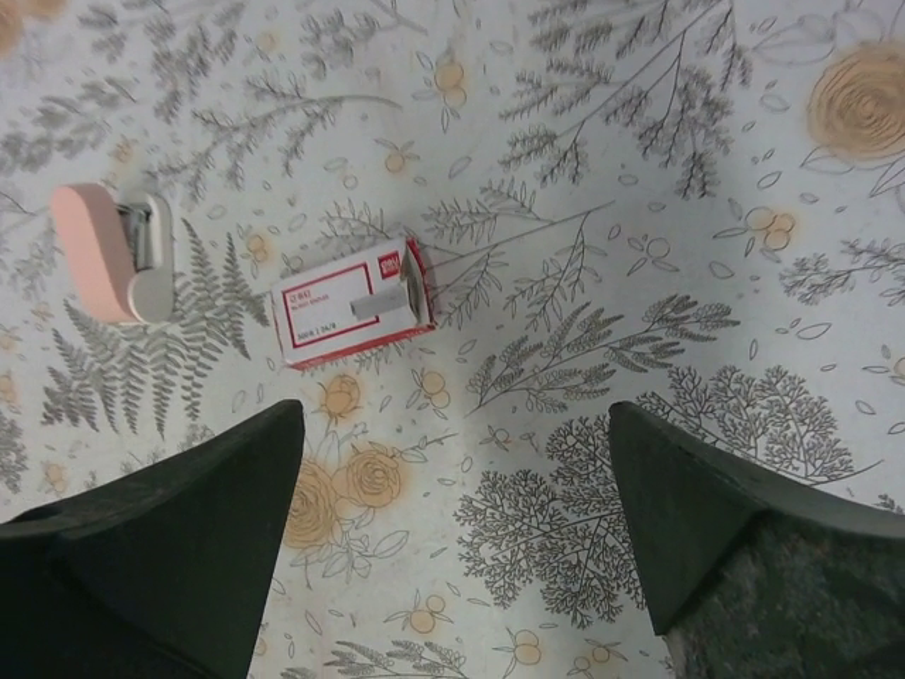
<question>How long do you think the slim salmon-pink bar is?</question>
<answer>It's about 6.1 cm long.</answer>
